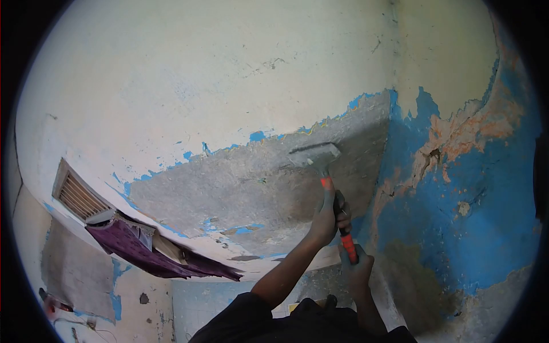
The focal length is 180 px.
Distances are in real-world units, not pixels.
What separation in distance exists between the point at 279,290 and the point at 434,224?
1.181 feet

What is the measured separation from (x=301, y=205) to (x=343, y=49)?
43.3 centimetres

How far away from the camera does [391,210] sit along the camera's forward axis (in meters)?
0.405

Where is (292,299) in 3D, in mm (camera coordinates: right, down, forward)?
(148, 1329, 1590)

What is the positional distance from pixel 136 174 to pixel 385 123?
596mm

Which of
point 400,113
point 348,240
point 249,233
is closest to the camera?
point 400,113

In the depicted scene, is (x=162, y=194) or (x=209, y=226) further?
(x=209, y=226)

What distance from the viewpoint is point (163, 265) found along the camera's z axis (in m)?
0.854

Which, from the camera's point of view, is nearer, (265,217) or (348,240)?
(348,240)

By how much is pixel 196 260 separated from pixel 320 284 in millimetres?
1350

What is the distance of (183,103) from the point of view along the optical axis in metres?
0.237

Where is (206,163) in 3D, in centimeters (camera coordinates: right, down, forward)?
(-14.9, -3.1, 34.5)

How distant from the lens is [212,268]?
3.233 feet

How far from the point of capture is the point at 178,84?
211 millimetres

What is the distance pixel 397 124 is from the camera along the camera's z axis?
28.5 centimetres

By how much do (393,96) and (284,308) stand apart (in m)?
2.001

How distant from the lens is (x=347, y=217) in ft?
1.105

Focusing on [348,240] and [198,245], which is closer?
[348,240]

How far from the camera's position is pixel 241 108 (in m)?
0.266

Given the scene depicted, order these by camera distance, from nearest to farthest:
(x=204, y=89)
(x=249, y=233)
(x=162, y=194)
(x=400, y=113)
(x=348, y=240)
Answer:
(x=204, y=89)
(x=400, y=113)
(x=348, y=240)
(x=162, y=194)
(x=249, y=233)

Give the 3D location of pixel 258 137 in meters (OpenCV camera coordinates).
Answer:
(-0.037, -0.075, 0.315)

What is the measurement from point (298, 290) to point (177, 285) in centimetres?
174.8

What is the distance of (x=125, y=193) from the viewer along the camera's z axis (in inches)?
14.50
